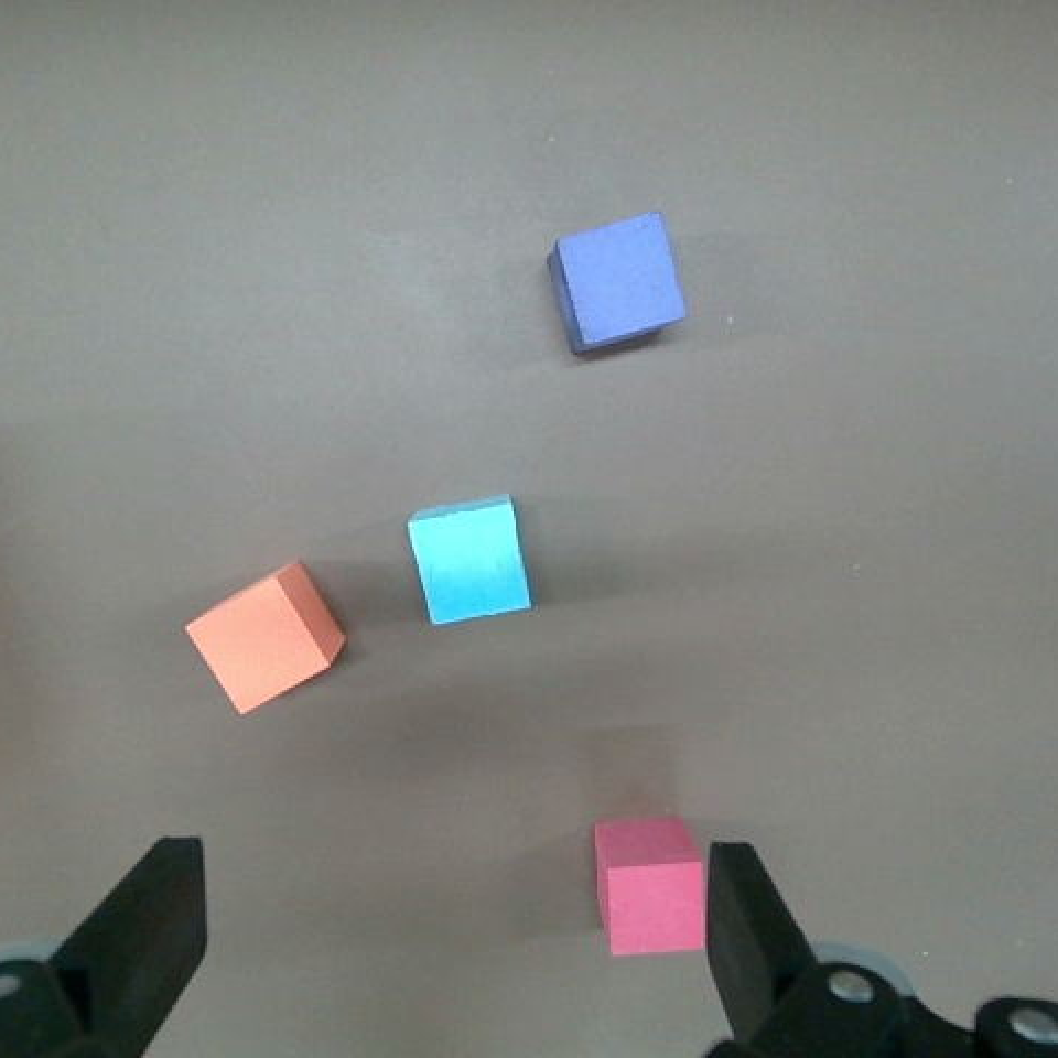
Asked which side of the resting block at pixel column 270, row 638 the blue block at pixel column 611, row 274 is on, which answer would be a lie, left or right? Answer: left
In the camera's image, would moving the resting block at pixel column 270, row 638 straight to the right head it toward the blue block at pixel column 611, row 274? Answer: yes
